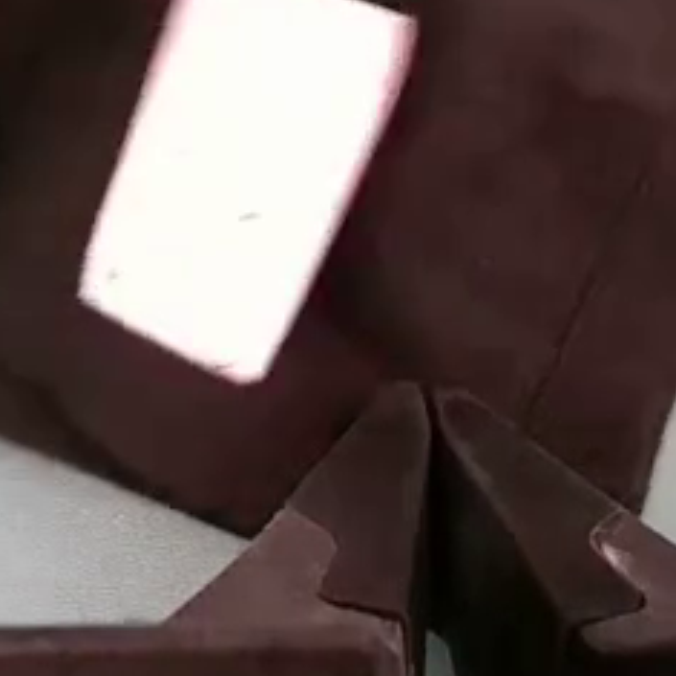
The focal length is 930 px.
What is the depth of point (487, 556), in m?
0.078
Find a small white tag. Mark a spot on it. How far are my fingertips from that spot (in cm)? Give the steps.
Where the fingertips would meet: pixel (425, 437), depth ≈ 11.0 cm
Small white tag: pixel (283, 53), depth ≈ 13.5 cm
Ahead = object depth - fingertip depth = 13.5 - 11.0 = 2.5 cm
Right of the fingertips ≈ -1.8 cm
Down from the fingertips ≈ -5.1 cm
Distance = sqrt(ahead^2 + right^2 + down^2) = sqrt(2.5^2 + (-1.8)^2 + (-5.1)^2) = 6.0 cm
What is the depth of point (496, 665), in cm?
7.7
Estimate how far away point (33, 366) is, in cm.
13.1
